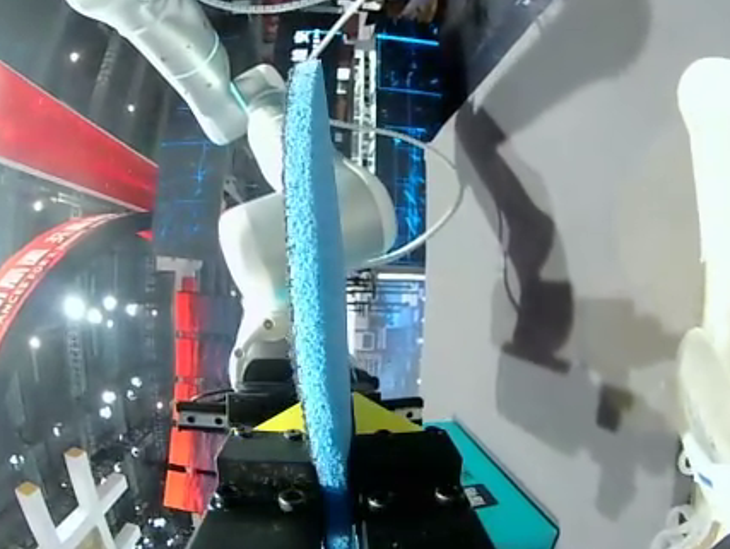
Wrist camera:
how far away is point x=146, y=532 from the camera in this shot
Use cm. 443.6 centimetres or so.
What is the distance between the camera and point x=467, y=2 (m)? Around 2.074 metres.
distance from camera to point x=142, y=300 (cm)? It's about 501.4 centimetres away.
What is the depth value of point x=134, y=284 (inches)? Roughly 195.6 inches.
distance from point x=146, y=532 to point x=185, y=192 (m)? Just about 6.412 metres.
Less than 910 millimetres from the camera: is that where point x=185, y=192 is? no
